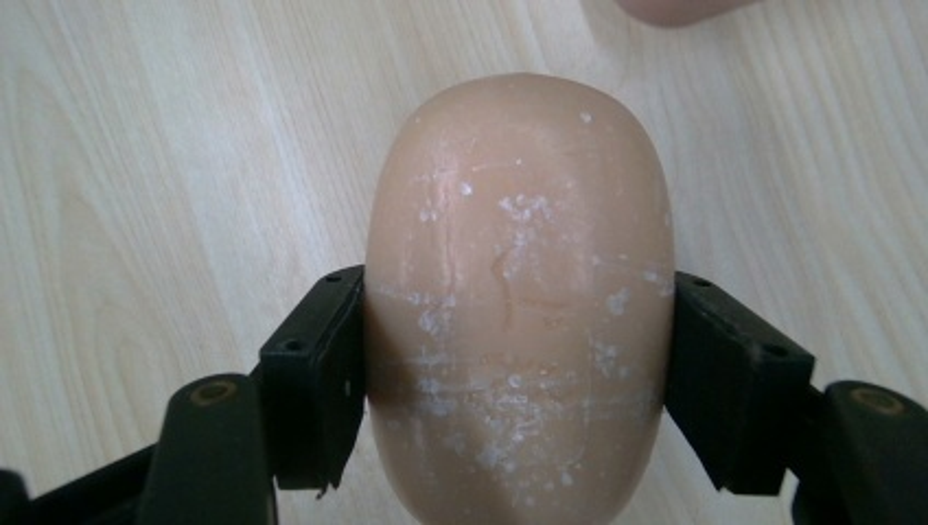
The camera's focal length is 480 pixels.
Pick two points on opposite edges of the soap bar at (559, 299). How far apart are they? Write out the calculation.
Actual size ≈ 5.1 cm
Endpoints: (366, 299), (670, 299)
Size in pixels = 670 − 366 = 304 px
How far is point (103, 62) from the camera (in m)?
0.155
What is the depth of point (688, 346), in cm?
8.1
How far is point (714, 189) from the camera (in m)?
0.149
